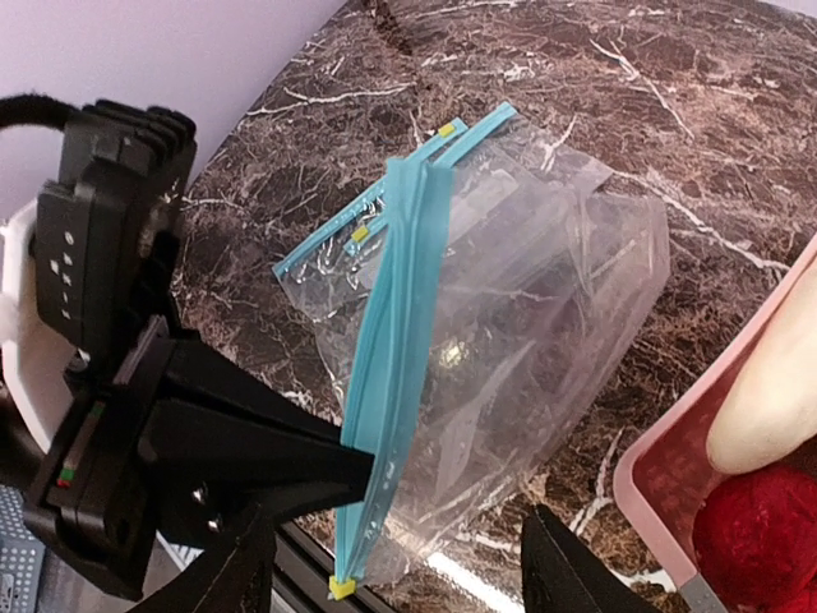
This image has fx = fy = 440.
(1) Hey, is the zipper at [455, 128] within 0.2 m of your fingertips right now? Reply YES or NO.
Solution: NO.
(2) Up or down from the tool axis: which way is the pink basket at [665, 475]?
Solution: Down.
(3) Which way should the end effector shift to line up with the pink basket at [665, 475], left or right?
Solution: Right.
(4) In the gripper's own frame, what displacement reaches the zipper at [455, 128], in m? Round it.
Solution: Right by 0.05 m / up by 0.07 m / forward by 0.36 m.
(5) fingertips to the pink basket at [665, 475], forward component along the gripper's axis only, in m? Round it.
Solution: ~0.06 m.
